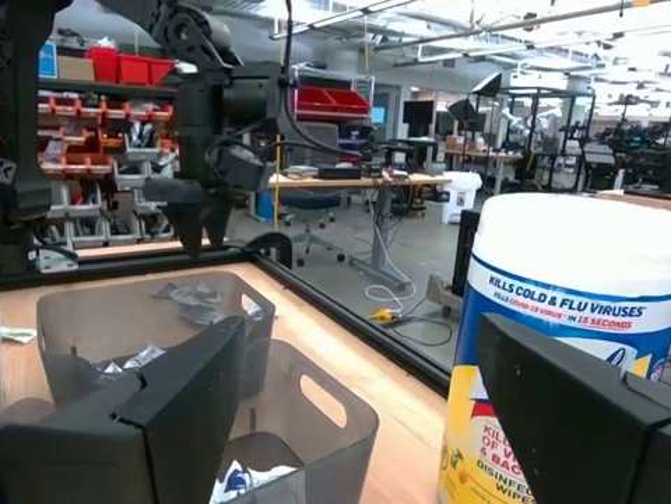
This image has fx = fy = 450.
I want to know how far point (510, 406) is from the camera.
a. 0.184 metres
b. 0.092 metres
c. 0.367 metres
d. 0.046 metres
b
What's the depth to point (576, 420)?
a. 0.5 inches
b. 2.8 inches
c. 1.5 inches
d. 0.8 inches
b
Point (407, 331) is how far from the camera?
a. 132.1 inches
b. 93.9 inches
b
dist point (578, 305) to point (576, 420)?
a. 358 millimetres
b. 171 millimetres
b
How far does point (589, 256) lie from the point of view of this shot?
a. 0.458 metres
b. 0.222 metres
b
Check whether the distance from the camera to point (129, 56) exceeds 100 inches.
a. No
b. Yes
a
